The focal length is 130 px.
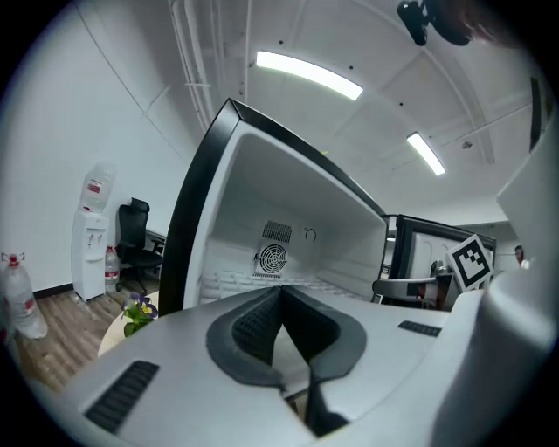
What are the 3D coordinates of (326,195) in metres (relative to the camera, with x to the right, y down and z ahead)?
(0.080, -0.047, 0.220)

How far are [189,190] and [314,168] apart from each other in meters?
0.138

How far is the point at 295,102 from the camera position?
2153 mm

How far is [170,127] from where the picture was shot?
5.126 feet

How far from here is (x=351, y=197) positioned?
19.9cm

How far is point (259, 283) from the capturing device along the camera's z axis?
31.9cm

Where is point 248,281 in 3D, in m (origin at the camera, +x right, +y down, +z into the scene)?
(-0.077, 0.144, 0.301)

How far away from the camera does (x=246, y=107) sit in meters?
0.108

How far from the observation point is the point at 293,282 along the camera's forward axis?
1.246 ft

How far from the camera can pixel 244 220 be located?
0.318 meters

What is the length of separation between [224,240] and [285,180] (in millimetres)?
201

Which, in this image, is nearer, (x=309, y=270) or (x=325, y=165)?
(x=325, y=165)

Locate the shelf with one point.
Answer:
[236, 281]

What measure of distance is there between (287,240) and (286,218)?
0.064 m

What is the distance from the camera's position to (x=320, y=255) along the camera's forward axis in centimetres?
43.3

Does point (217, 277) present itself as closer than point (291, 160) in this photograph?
No

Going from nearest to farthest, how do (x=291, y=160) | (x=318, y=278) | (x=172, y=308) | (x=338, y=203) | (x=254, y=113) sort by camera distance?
(x=172, y=308) → (x=254, y=113) → (x=291, y=160) → (x=338, y=203) → (x=318, y=278)

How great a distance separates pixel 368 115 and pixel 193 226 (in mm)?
3352
